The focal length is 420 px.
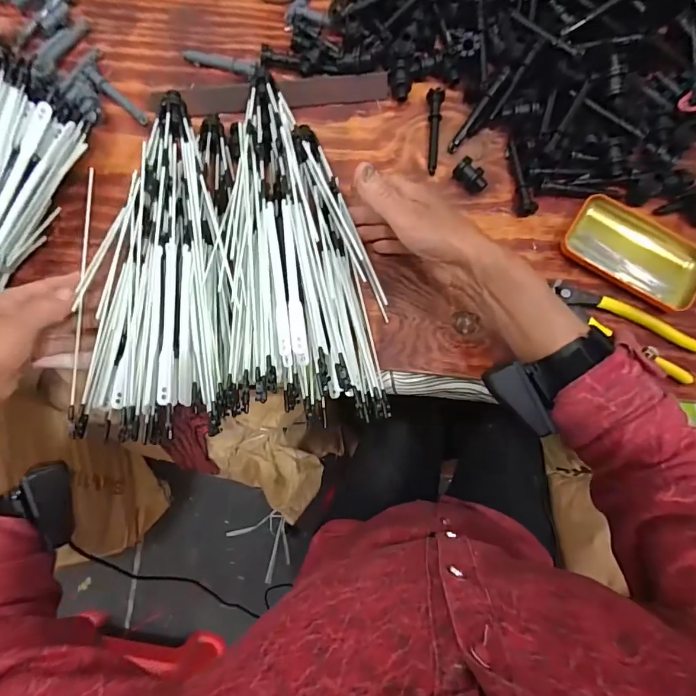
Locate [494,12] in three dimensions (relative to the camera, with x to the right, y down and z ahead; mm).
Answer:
(172, -387, 520)

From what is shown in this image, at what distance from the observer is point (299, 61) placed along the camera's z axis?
501 millimetres

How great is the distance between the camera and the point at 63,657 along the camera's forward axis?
267 millimetres

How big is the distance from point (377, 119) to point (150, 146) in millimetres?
257

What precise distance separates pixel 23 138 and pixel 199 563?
3.481ft

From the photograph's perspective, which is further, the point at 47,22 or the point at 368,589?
the point at 47,22

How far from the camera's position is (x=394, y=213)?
0.358 metres

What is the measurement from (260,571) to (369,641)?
1.018m

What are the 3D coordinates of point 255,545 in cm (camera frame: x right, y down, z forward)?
(-25.4, 55.3, 111.9)

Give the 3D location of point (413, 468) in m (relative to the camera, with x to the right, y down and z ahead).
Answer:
(0.105, 0.194, 0.647)

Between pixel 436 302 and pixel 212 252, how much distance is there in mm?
240

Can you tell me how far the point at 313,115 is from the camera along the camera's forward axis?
50.5 cm

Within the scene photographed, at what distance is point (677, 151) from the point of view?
1.593ft

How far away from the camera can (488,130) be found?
0.506 metres

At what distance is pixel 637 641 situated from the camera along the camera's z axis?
0.674ft

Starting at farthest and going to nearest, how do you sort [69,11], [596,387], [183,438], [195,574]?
[195,574]
[183,438]
[69,11]
[596,387]

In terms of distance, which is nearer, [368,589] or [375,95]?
[368,589]

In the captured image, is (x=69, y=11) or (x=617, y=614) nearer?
(x=617, y=614)

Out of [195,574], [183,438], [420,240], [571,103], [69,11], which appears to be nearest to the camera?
[420,240]

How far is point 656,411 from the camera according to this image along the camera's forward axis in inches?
12.11

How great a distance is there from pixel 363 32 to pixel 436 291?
31.5 centimetres

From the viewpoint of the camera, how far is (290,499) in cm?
85.1
